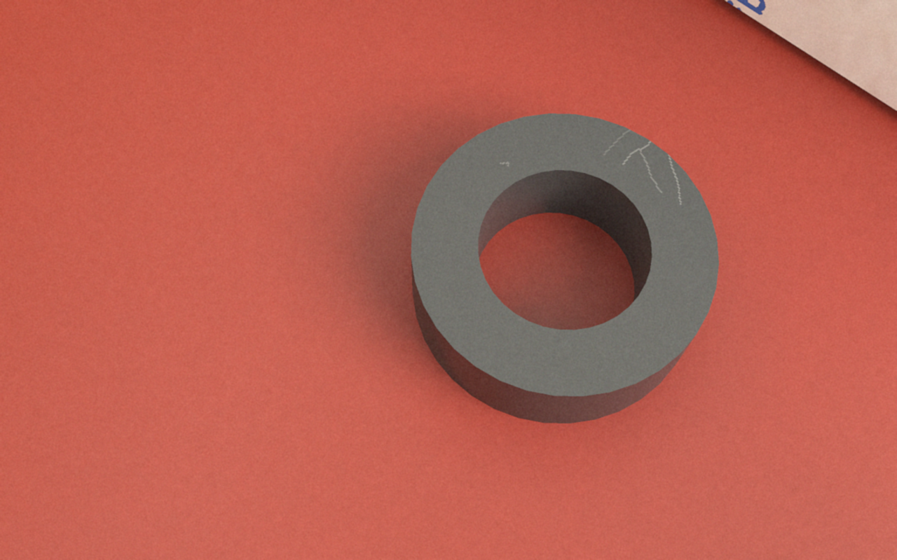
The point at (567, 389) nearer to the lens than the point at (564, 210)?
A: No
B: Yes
B

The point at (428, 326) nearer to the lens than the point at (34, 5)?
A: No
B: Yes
B

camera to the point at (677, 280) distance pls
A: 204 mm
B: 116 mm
A

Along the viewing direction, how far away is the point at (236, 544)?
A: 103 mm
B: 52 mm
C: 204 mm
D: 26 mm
C

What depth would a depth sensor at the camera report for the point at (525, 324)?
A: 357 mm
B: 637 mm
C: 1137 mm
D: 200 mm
D

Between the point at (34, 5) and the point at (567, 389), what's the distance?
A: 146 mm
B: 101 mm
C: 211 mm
A

